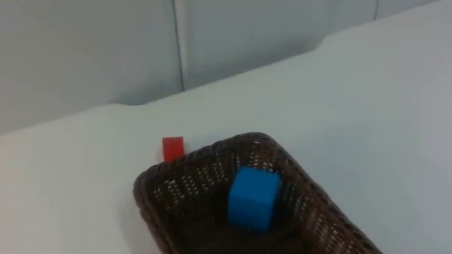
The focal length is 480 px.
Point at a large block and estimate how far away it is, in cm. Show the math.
Position in the image: (253, 198)
Opposite edges: (244, 227), (261, 170)
Span in pixels = √((261 − 244)² + (227 − 170)²) = 59 px
Actual span ≈ 7.2 cm
Distance = focal length × actual span ÷ span in pixels = 480 × 7.2 ÷ 59 = 58.6 cm
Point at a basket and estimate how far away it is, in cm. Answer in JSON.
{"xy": [152, 208], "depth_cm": 53.7}
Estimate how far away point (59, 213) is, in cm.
62.8
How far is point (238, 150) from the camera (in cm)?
61.8
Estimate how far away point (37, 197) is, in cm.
64.9
